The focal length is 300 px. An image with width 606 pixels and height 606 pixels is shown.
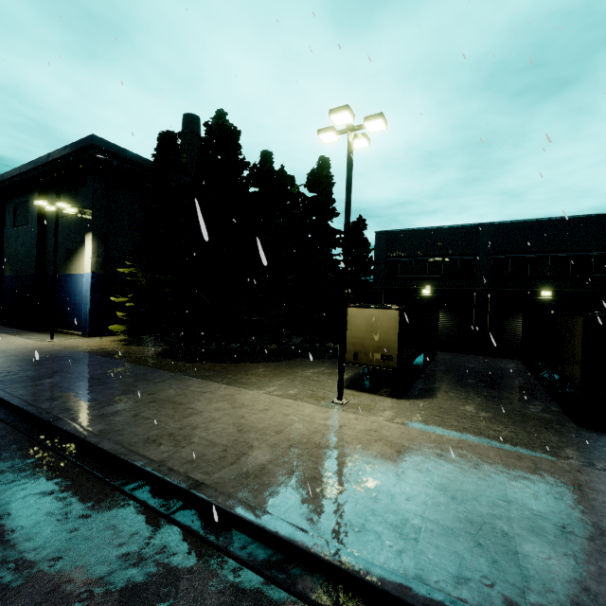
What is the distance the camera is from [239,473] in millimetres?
5977

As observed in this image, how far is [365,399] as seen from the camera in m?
11.5

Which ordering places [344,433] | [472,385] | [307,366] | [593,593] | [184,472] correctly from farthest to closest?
[307,366], [472,385], [344,433], [184,472], [593,593]

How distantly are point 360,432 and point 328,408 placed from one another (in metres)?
1.86

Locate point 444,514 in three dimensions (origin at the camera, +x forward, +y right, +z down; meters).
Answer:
(5.04, 2.36, 3.52)

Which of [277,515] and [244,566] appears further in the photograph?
[277,515]

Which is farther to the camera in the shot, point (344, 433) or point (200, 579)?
point (344, 433)

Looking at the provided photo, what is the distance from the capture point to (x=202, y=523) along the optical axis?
16.1 ft

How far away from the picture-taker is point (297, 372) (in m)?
15.3

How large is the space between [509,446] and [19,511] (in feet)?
35.0

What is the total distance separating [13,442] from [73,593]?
5555mm

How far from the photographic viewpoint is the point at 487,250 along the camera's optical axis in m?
23.0

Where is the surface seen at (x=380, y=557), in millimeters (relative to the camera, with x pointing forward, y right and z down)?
(4141, 1055, 3474)

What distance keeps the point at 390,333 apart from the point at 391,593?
28.8 ft

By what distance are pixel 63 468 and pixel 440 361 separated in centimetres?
1982

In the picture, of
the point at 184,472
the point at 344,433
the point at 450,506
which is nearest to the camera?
the point at 450,506

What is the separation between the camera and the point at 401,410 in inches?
411

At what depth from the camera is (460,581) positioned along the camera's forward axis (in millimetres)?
3818

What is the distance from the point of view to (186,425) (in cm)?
812

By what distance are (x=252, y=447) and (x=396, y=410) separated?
553cm

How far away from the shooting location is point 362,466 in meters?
6.44

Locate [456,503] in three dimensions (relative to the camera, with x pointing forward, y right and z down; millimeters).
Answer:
(5348, 2716, 3534)
